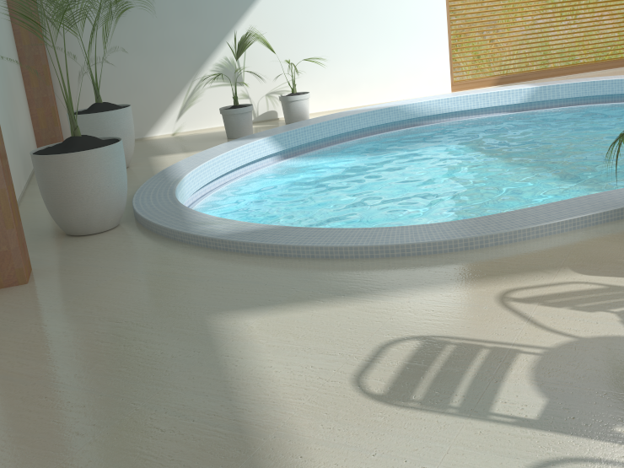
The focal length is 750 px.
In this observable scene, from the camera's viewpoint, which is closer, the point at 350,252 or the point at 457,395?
the point at 457,395

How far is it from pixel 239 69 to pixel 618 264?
614 cm

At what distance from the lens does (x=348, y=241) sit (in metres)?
4.48

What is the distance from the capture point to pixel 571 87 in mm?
10047

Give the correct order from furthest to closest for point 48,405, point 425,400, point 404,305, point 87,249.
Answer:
point 87,249, point 404,305, point 48,405, point 425,400

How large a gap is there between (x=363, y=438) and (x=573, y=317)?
1.27m

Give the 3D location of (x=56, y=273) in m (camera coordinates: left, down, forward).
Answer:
(1.61, 0.25, 4.78)

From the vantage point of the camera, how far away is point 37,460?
274 cm

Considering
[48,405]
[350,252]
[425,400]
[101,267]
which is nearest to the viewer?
[425,400]

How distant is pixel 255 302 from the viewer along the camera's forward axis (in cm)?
394

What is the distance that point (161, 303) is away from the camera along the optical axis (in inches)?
160

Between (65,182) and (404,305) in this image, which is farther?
(65,182)

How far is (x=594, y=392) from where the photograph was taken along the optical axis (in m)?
2.73

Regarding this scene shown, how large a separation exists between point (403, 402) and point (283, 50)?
783 centimetres

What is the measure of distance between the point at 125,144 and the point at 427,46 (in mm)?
4822

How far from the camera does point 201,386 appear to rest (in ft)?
10.3

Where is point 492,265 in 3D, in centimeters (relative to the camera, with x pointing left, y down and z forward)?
(-98, 17, 407)

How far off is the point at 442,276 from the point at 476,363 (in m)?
1.00

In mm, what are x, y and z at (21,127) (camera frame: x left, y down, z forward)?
(3115, -1142, 8046)

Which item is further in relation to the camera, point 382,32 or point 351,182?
point 382,32

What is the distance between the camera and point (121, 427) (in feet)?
9.48

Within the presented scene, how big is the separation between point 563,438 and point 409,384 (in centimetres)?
65

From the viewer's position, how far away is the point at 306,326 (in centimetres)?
358
